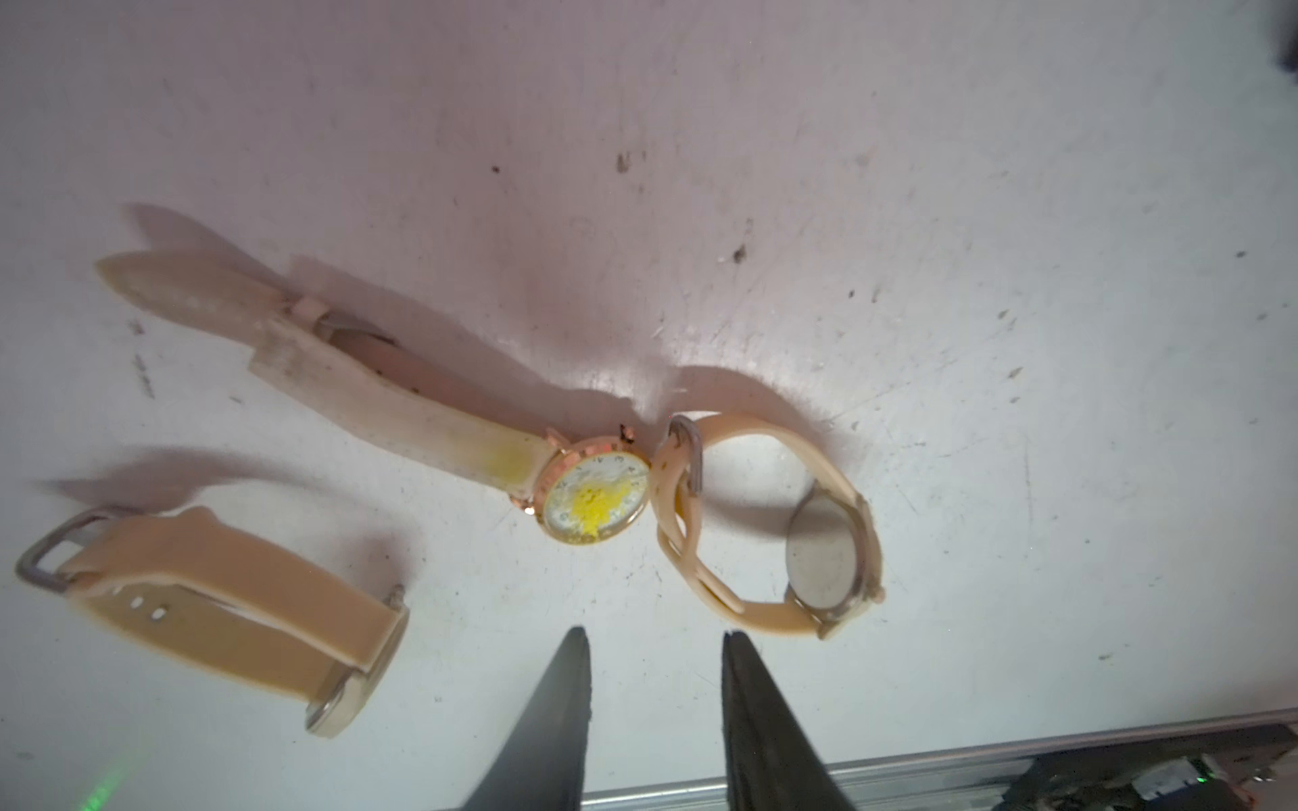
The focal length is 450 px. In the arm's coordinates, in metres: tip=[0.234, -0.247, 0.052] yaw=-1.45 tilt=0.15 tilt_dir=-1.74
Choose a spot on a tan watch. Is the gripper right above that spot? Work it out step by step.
Tan watch: pixel (322, 356)
Where the gripper would land: (633, 533)
Offset right in the picture ≈ -0.059 m
Offset up in the picture ≈ 0.055 m
Picture right, in the arm's axes = (cos(yaw), sin(yaw)) = (cos(-1.45), sin(-1.45)) = (0.121, -0.993)
Picture up, in the arm's axes = (-sin(yaw), cos(yaw)) = (0.993, 0.121)
Move = offset right × picture right + offset up × picture up = -0.059 × (0.121, -0.993) + 0.055 × (0.993, 0.121) = (0.047, 0.065) m
Target = tip + move = (0.234, -0.247) + (0.047, 0.065) = (0.281, -0.182) m
Distance to move = √(0.047² + 0.065²) = 0.080 m
Lined up (within 0.02 m)? 0.080 ≥ 0.02, so no
